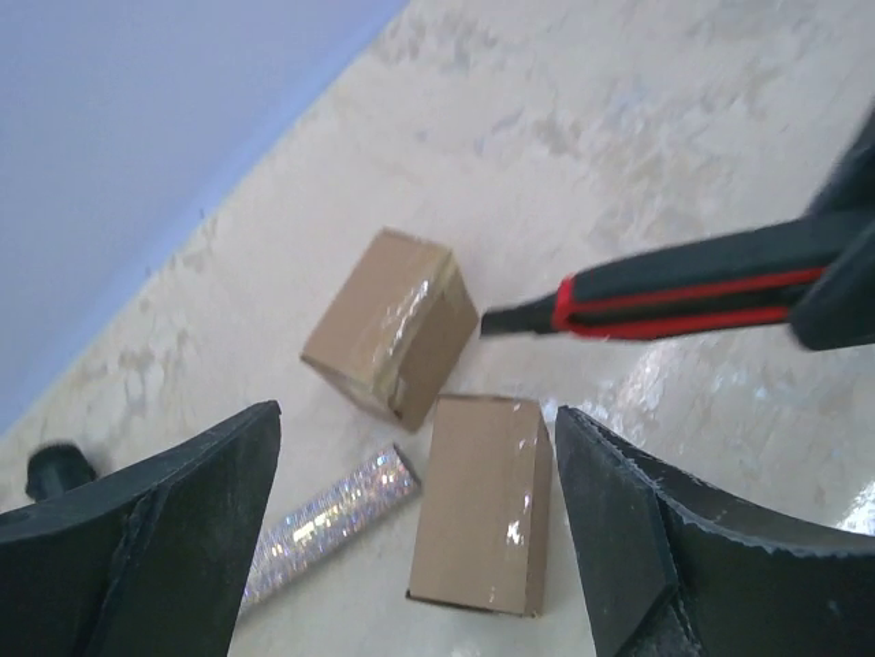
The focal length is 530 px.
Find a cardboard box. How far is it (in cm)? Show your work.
Pixel: (481, 537)
Opposite edges: (473, 607), (500, 398)
Size in pixels = sqrt((500 - 473)^2 + (607 - 398)^2) = 211 px
Physical size ≈ 10.8 cm
Depth = focal length * physical size / size in pixels = 530 * 10.8 / 211 = 27.1 cm
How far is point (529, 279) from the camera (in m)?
0.46
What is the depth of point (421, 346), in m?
0.38
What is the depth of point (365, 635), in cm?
36.1
